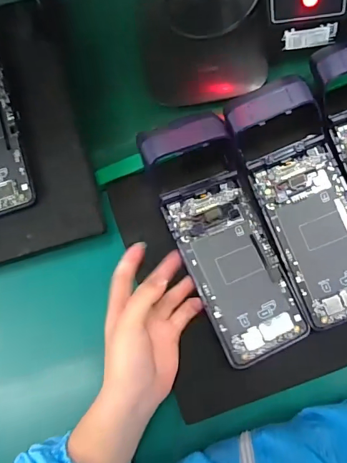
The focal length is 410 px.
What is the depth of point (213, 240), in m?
0.339
